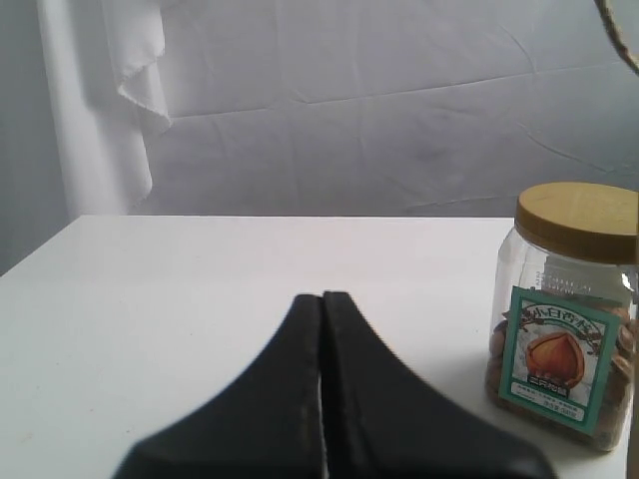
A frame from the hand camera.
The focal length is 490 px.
Q: Does the point at 266,237 appear deeper in the image than the point at 635,141? Reply YES or NO.
A: NO
Q: the depth at the point at 110,186? In millimeters, please.
A: 825 millimeters
Q: Estimate the real-world distance between the point at 75,363 and the point at 635,141. In millimeters, please.
A: 942 millimeters
Q: depth from camera for the point at 75,363
In millimeters, please.
A: 427 millimeters
Q: I want to know how far the point at 595,148 is from the camera. In millimeters, please.
A: 891 millimeters
Q: What distance is the point at 393,46 from the camera at? In millimeters, please.
A: 819 millimeters
